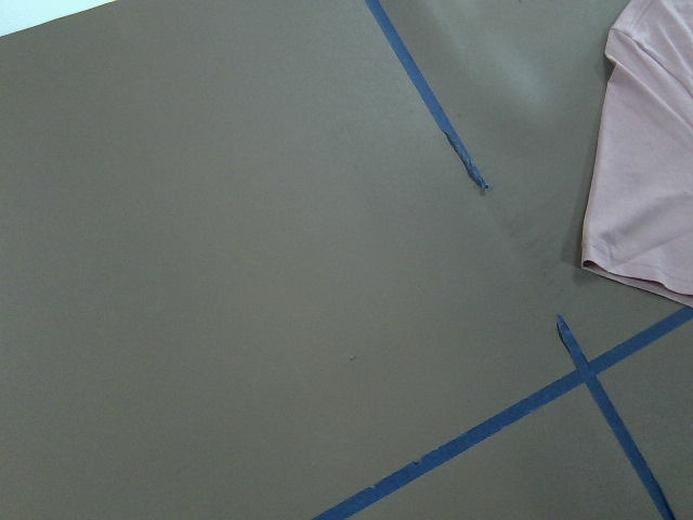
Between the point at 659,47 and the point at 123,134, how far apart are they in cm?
44.4

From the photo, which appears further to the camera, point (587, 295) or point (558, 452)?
point (587, 295)

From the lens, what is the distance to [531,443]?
33.4cm

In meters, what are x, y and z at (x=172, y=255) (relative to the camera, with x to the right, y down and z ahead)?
(-0.118, -0.005, 0.342)

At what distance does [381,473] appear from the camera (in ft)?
1.048

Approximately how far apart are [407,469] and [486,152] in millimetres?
237

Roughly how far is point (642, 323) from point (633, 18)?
268 millimetres

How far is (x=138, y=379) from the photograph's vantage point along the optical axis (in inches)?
12.58

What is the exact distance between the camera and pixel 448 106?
15.49 inches

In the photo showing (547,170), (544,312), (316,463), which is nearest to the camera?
(316,463)

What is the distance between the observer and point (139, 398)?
1.039 feet

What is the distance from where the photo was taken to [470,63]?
406 millimetres

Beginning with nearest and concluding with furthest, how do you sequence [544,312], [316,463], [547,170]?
[316,463] → [544,312] → [547,170]

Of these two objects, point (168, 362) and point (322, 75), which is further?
point (322, 75)

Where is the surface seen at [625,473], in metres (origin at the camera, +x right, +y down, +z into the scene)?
(0.186, 0.141, 0.334)

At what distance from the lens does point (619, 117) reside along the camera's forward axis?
40.7 cm

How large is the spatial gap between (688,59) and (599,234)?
19.5 centimetres

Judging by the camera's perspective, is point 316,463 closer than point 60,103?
Yes

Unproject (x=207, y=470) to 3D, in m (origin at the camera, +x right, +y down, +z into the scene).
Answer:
(-0.086, 0.128, 0.310)

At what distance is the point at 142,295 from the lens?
1.093 feet

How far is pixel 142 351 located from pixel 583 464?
0.979 ft

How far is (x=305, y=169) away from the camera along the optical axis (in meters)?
0.368

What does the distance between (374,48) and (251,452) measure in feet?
1.024
